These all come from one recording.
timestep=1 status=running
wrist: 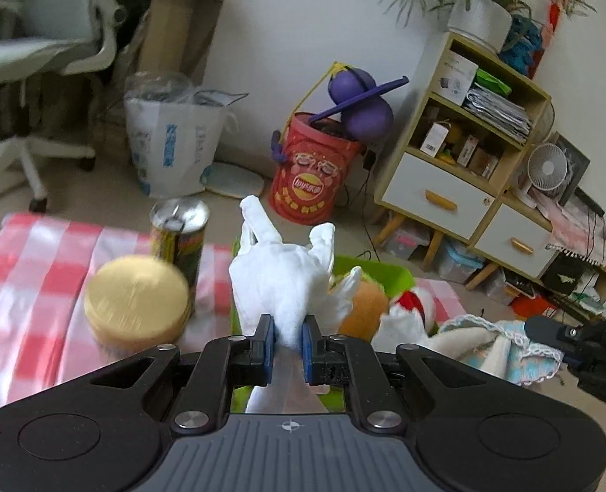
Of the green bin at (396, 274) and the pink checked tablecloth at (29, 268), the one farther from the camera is the green bin.
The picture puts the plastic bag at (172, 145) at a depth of 93.5 cm.
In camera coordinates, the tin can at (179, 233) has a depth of 26.1 cm.
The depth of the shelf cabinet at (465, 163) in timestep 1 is 102.8 cm.
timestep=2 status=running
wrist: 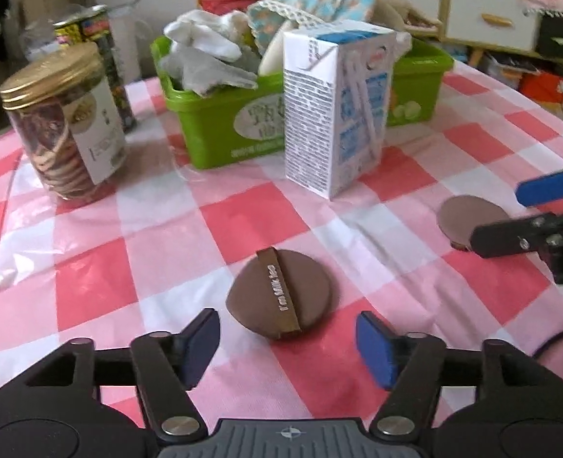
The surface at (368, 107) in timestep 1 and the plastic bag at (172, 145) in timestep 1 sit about 61.5 cm from each other.
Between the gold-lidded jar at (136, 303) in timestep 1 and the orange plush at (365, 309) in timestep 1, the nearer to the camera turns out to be the gold-lidded jar.
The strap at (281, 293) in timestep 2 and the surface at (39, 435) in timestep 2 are 13.4 cm apart.
